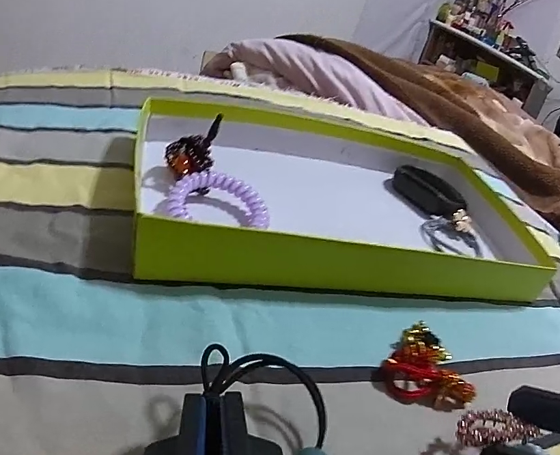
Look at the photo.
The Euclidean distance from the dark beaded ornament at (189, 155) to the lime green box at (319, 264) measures 10.4 cm.
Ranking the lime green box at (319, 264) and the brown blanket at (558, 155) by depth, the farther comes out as the brown blanket.
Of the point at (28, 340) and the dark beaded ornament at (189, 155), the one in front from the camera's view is the point at (28, 340).
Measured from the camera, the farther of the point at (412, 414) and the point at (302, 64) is the point at (302, 64).
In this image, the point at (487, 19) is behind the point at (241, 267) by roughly 205.0 cm.
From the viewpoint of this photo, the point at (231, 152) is 30.2 cm away.
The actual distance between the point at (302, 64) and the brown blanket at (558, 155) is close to 82.4 cm.
